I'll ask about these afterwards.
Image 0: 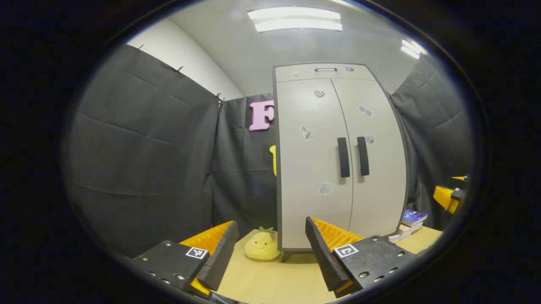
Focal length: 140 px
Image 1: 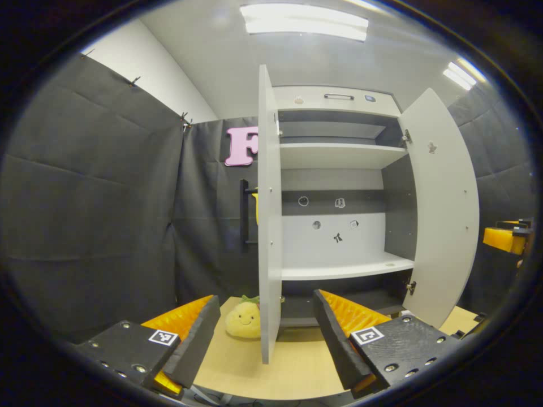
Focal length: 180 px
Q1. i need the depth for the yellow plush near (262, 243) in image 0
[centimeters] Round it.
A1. The scene depth at the yellow plush near (262, 243) in image 0 is 54 cm.

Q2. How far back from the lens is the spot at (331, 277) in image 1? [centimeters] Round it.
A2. The image puts the spot at (331, 277) in image 1 at a depth of 50 cm.

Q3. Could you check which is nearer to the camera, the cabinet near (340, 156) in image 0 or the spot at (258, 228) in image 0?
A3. Of the cabinet near (340, 156) in image 0 and the spot at (258, 228) in image 0, the camera is closer to the cabinet near (340, 156) in image 0.

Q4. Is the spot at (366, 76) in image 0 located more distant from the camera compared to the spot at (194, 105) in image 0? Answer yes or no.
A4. No

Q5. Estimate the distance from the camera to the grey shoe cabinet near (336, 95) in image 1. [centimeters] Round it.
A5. The z-distance from the camera to the grey shoe cabinet near (336, 95) in image 1 is 54 cm.

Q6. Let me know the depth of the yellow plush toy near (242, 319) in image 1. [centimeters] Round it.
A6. The z-distance from the camera to the yellow plush toy near (242, 319) in image 1 is 58 cm.

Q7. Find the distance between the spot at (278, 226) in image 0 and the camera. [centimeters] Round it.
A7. The image puts the spot at (278, 226) in image 0 at a depth of 45 cm.

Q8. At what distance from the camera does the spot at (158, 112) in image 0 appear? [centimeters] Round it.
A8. The spot at (158, 112) in image 0 appears at a camera distance of 61 cm.

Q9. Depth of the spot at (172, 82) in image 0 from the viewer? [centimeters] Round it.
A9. In camera coordinates, the spot at (172, 82) in image 0 has a depth of 68 cm.

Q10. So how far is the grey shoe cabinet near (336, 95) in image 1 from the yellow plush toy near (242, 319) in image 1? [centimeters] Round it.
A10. Going straight from the grey shoe cabinet near (336, 95) in image 1 to the yellow plush toy near (242, 319) in image 1 covers 106 cm.

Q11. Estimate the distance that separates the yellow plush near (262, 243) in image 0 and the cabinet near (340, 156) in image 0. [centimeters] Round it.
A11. The segment joining the yellow plush near (262, 243) in image 0 and the cabinet near (340, 156) in image 0 has a length of 58 cm.

